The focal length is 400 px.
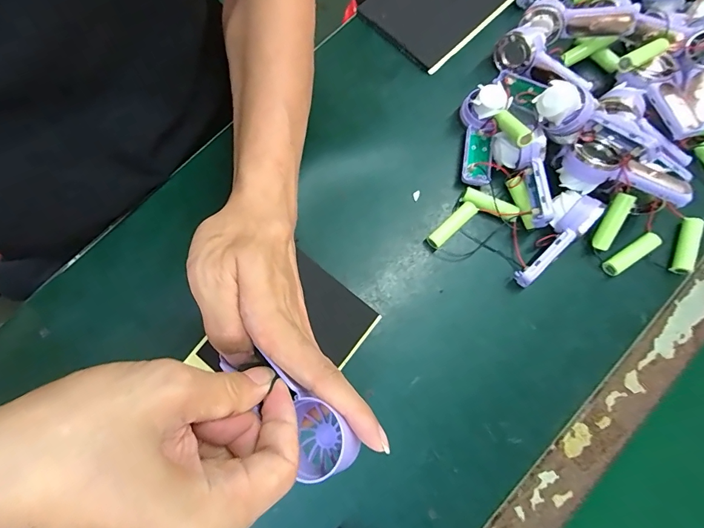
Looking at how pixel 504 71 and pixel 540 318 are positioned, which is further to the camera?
pixel 504 71

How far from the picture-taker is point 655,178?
0.353 m

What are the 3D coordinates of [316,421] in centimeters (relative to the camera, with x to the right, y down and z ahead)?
(-2.2, 9.0, 22.8)

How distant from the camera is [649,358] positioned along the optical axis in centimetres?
37.3

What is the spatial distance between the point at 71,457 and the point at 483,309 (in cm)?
31.6

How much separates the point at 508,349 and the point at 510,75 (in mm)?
260

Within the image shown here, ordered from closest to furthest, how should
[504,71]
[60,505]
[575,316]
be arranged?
1. [60,505]
2. [575,316]
3. [504,71]

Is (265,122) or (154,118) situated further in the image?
(154,118)

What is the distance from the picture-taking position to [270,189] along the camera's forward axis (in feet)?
0.853

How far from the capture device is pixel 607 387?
36.3cm

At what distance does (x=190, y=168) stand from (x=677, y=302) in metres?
0.443

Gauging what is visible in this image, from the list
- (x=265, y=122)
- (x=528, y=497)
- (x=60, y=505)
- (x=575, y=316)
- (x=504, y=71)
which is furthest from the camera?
(x=504, y=71)

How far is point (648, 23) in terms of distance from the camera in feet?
1.369

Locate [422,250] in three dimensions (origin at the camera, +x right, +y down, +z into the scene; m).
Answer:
(0.062, -0.013, 0.374)

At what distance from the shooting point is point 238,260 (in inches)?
8.53

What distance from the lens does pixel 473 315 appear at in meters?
0.360

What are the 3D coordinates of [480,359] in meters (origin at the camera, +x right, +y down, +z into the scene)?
(0.106, 0.081, 0.350)

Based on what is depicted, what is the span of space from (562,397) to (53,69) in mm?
443

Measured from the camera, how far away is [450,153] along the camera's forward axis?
15.73 inches

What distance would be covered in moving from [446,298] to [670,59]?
1.022 ft

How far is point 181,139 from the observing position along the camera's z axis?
331 mm

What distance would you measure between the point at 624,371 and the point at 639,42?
320mm
